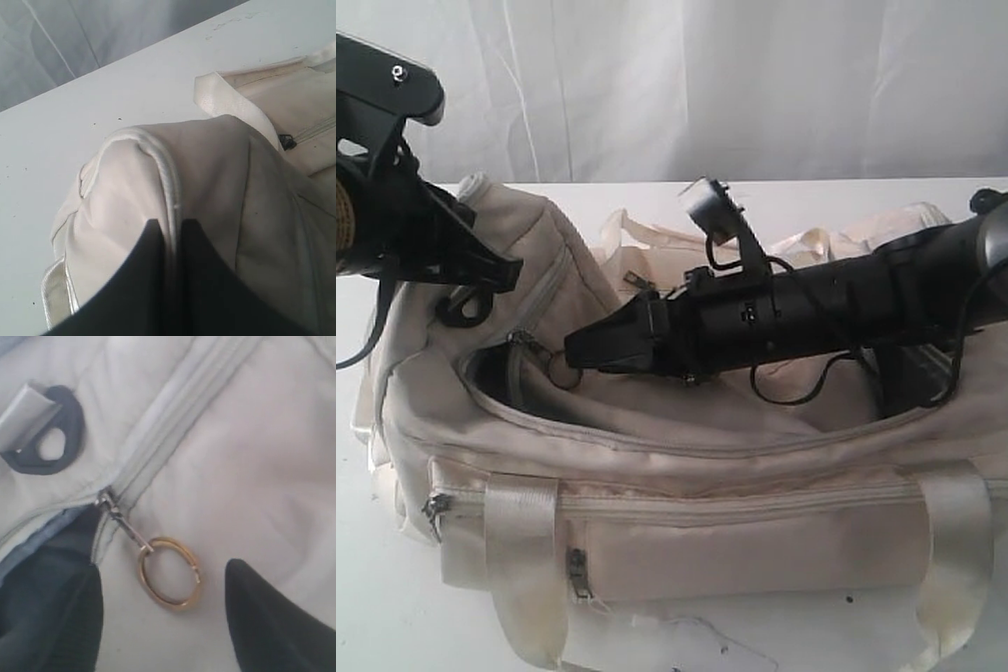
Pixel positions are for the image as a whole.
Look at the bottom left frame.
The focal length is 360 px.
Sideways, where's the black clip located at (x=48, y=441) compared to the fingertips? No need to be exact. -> For the black clip located at (x=48, y=441): 5 centimetres to the left.
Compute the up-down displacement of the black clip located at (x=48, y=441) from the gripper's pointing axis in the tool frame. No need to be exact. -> Target offset 4 centimetres up.
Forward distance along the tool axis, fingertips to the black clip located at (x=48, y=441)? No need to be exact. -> The black clip located at (x=48, y=441) is 6 centimetres ahead.
